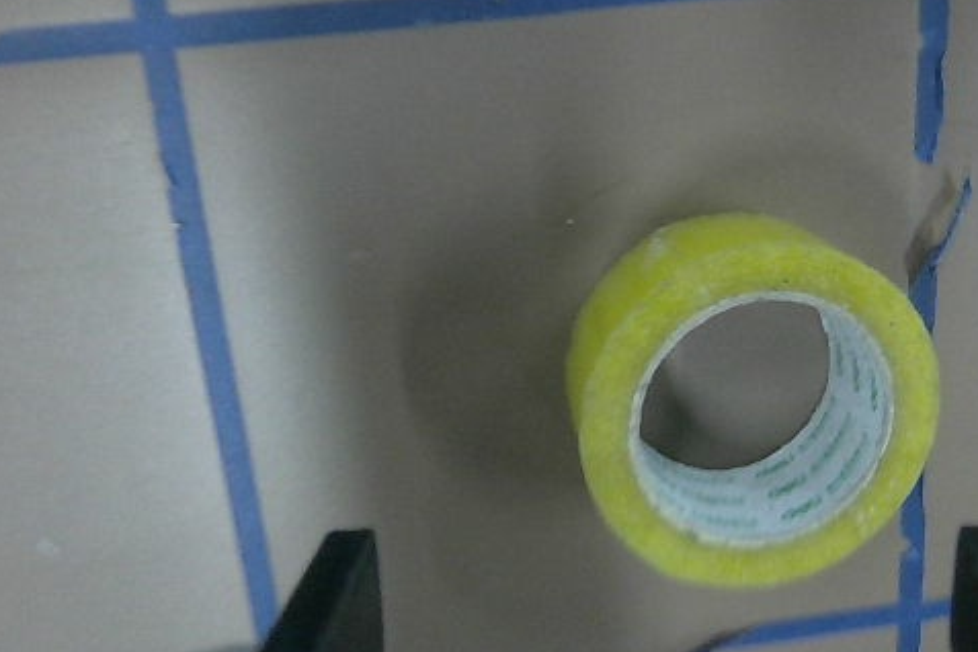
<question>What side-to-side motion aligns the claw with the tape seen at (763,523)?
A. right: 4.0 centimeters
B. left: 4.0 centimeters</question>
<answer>A. right: 4.0 centimeters</answer>
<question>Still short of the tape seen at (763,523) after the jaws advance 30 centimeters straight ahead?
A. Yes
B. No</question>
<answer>B. No</answer>
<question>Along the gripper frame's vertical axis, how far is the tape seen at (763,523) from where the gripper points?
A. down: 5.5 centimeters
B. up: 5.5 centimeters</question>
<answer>A. down: 5.5 centimeters</answer>
